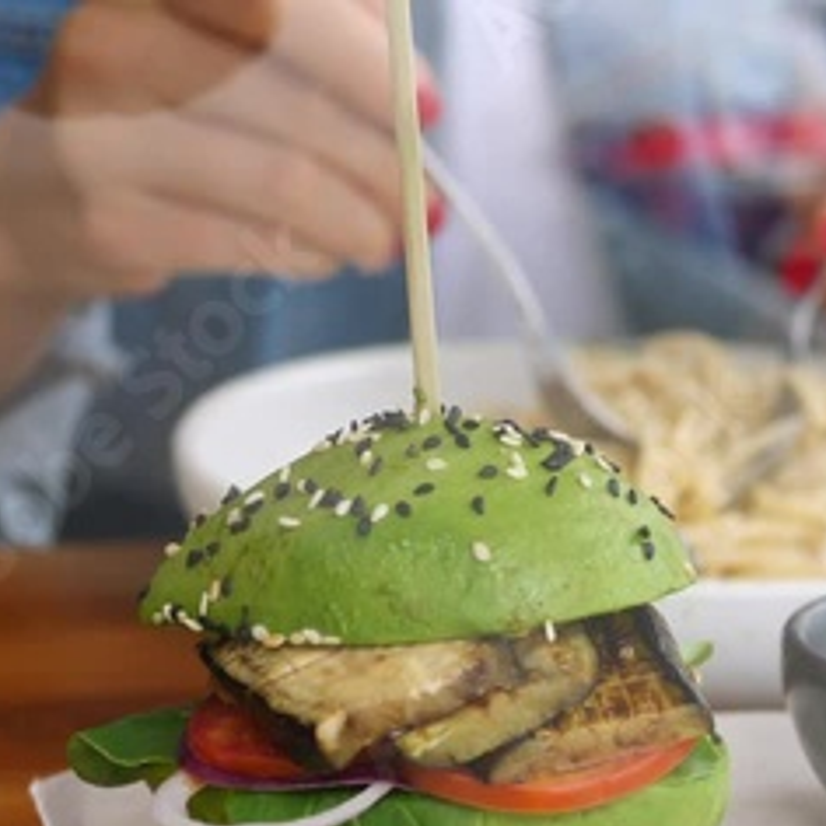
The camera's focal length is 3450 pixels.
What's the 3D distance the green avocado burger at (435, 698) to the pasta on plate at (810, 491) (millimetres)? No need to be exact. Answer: 284 mm
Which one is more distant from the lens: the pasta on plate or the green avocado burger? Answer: the pasta on plate
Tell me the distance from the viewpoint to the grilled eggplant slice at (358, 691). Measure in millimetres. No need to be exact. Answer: 538 mm
